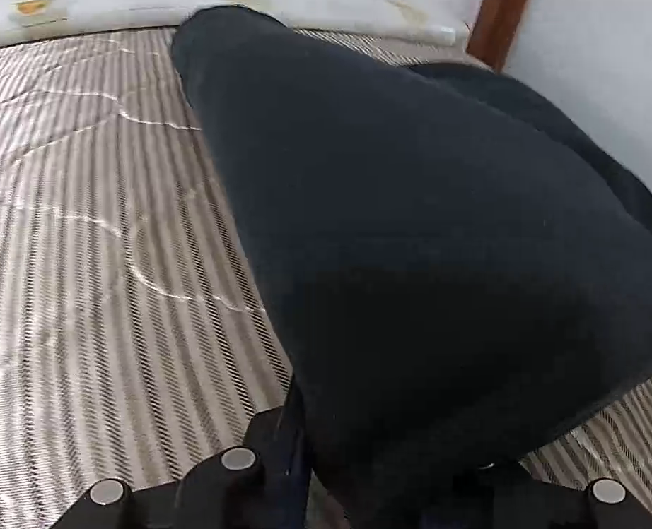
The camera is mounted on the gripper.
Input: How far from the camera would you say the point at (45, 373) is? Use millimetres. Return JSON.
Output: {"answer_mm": 124}
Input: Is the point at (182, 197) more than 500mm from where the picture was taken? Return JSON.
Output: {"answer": false}
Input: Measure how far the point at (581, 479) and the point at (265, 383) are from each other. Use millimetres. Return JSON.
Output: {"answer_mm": 124}
